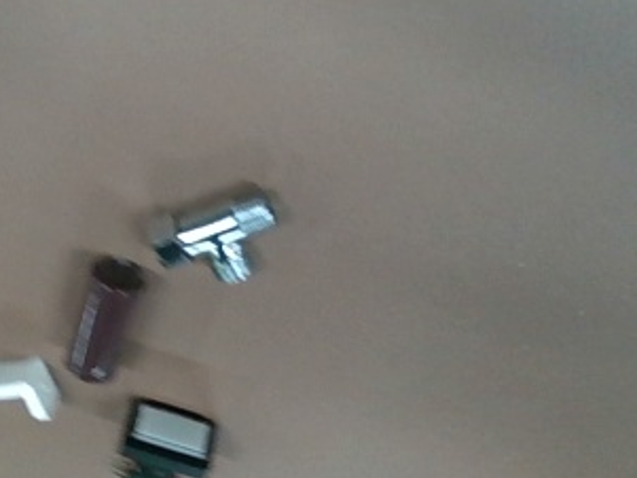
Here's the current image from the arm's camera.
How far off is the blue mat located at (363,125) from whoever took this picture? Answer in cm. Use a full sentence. I can't spot any blue mat.
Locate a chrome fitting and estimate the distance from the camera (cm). (216,229), 38 centimetres
